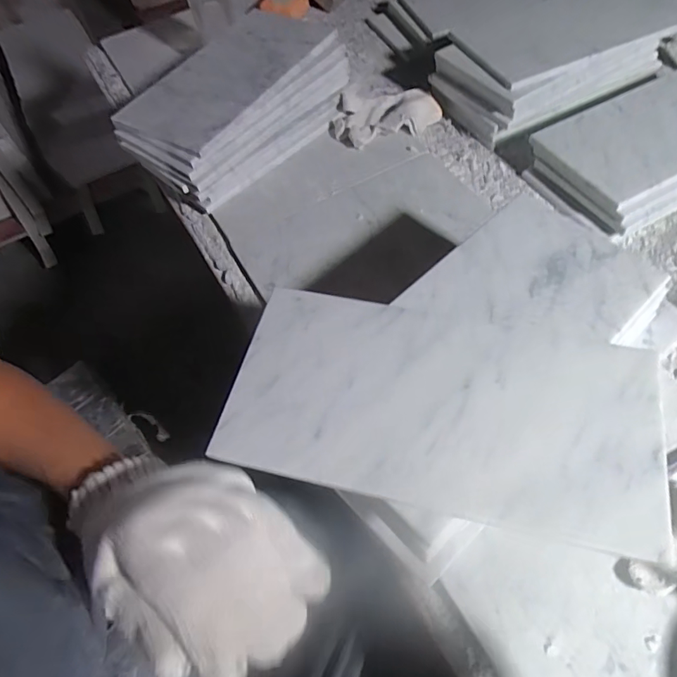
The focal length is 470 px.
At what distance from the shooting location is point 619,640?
34.1 cm

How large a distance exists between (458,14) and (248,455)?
1.110m

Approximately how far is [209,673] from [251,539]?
63 mm

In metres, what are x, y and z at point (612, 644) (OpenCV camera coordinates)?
(0.209, 0.234, 0.341)

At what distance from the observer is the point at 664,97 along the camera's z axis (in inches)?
24.91

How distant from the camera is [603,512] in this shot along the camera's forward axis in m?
0.286

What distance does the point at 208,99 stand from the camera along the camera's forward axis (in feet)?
2.097

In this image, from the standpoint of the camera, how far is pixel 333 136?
716 millimetres

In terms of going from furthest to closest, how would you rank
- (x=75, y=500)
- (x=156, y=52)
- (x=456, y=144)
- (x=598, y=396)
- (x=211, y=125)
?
(x=156, y=52) > (x=456, y=144) > (x=211, y=125) > (x=598, y=396) > (x=75, y=500)

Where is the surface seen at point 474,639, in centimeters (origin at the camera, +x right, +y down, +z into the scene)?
(10.9, 24.2, 36.2)

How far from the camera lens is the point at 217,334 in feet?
6.077

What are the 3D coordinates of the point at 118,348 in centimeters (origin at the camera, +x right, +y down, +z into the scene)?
(-85.3, 4.3, 185.1)

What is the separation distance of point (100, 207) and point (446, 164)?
145.4 centimetres

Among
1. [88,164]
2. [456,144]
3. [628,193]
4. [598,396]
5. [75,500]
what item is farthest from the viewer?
[88,164]

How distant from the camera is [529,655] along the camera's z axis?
34.4 centimetres

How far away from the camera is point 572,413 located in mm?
323

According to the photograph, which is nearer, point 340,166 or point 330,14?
point 340,166

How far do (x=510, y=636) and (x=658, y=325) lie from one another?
0.299 m

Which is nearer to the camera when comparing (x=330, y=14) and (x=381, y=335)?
(x=381, y=335)

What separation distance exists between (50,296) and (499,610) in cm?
191.3

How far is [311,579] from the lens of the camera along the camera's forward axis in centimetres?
25.7

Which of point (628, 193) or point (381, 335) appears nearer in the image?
point (381, 335)

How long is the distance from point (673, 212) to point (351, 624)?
2.025 ft
